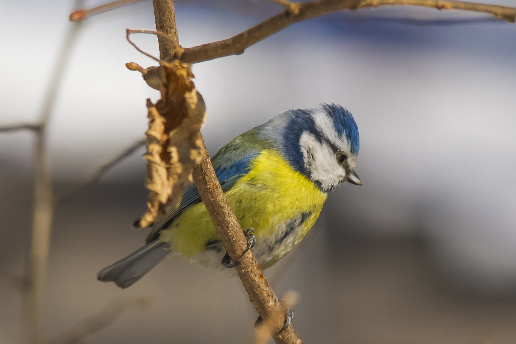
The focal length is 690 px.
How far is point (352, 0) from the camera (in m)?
0.131
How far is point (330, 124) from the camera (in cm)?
26.4
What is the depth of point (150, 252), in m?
0.274
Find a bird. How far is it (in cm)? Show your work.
Position in the image: (258, 191)
Opposite edges: (118, 284), (355, 126)
Apparent size = √((355 - 118)² + (284 - 126)²) = 285 px
Actual size ≈ 10.3 cm
Distance = focal length × actual size / apparent size = 690 × 10.3 / 285 = 24.9 cm
